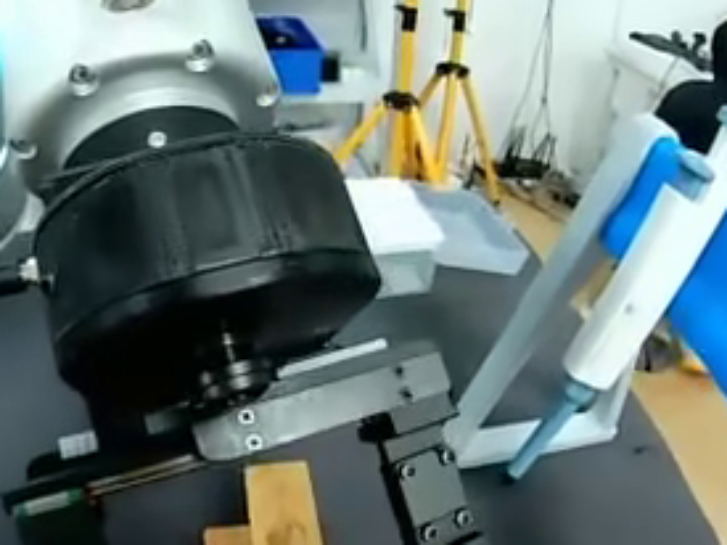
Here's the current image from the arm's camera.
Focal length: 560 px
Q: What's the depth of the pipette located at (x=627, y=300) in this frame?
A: 22.8 cm.
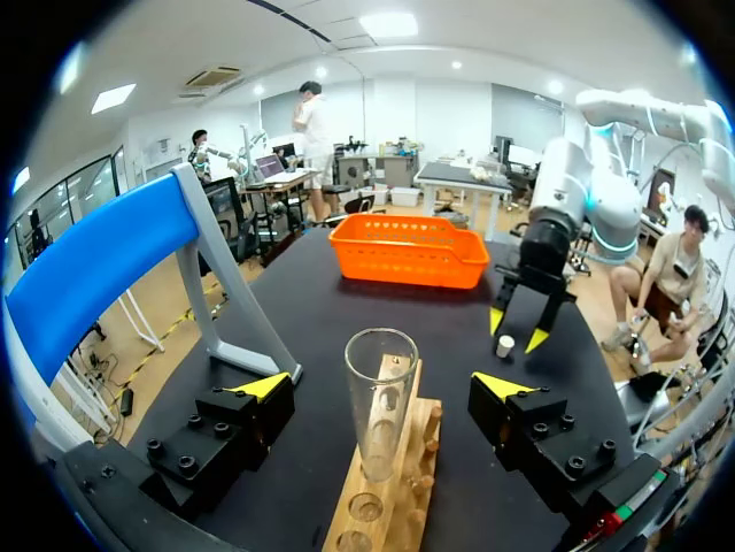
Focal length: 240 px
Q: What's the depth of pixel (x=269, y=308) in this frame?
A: 40.4 cm.
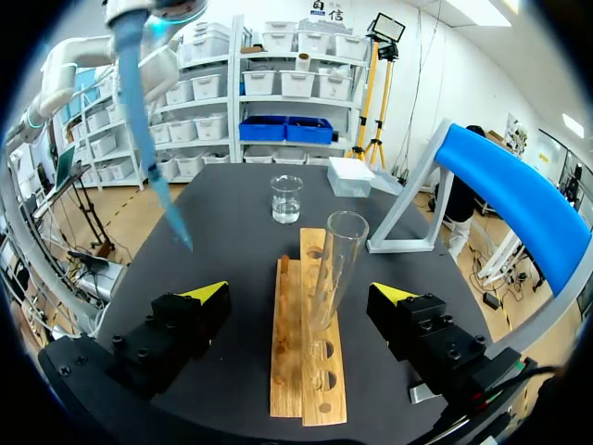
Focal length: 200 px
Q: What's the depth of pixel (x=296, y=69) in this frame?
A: 124.6 cm.
